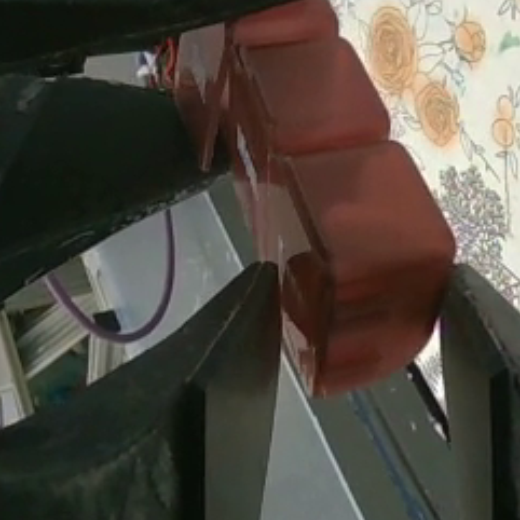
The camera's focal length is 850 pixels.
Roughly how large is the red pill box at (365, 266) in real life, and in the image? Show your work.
Actual size ≈ 3.9 cm
Edge pixels: (349, 150), (382, 377)
Size in pixels = √((382 - 349)² + (377 - 150)²) = 229 px
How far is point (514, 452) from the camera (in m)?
0.081
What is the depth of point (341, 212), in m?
0.131
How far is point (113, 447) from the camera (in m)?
0.070
